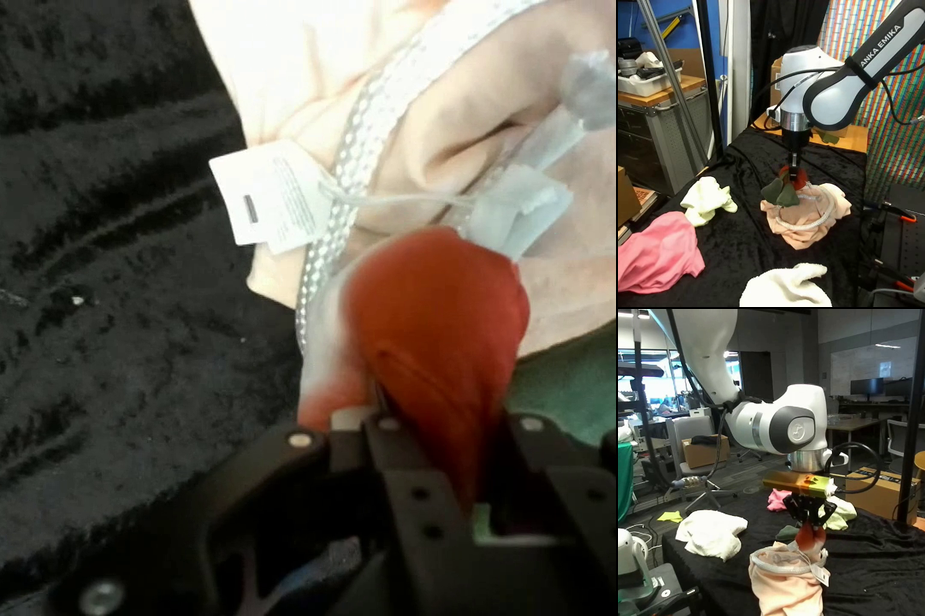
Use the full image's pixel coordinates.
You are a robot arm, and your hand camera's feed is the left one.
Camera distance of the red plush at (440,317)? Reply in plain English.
The camera is separated from the red plush at (440,317) by 136 mm.

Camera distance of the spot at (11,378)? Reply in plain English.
The camera is separated from the spot at (11,378) by 293 mm.

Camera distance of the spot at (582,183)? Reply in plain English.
The camera is separated from the spot at (582,183) by 200 mm.

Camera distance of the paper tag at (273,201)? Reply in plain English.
The camera is separated from the paper tag at (273,201) by 218 mm.

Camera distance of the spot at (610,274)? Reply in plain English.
The camera is separated from the spot at (610,274) by 236 mm.

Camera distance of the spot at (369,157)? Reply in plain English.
The camera is separated from the spot at (369,157) by 192 mm.

